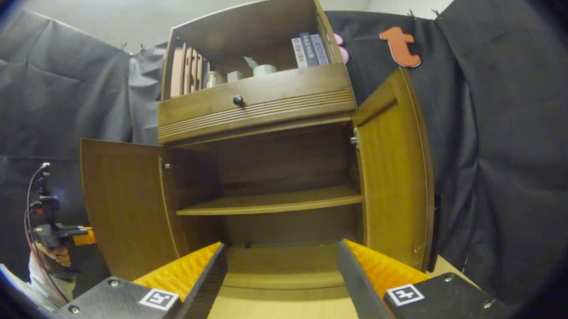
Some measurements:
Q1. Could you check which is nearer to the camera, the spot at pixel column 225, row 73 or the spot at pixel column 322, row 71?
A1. Going with the spot at pixel column 322, row 71.

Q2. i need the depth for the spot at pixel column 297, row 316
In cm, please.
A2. Roughly 42.3 centimetres.

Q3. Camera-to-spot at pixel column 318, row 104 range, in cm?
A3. 48.6 centimetres from the camera.

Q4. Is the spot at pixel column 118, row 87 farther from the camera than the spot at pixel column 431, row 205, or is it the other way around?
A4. The spot at pixel column 118, row 87 is the more distant one.

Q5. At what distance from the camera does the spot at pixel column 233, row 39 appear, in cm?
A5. The depth is 82.0 centimetres.

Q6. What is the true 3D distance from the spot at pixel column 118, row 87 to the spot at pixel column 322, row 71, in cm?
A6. That's roughly 104.2 centimetres.

